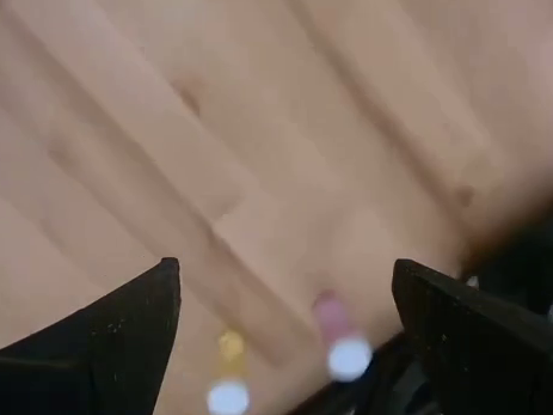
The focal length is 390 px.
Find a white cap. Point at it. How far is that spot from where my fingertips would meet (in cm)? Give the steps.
Where the fingertips would meet: at (294, 272), depth ≈ 10.9 cm
White cap: at (350, 353), depth ≈ 23.7 cm
Forward = object depth − fingertip depth = 23.7 − 10.9 = 12.8 cm
Right of the fingertips ≈ 4.7 cm
Down from the fingertips ≈ 7.2 cm
Distance = √(forward² + right² + down²) = √(12.8² + 4.7² + 7.2²) = 15.4 cm
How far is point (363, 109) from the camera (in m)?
0.256
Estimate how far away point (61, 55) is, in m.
0.238
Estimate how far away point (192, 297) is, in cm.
29.3
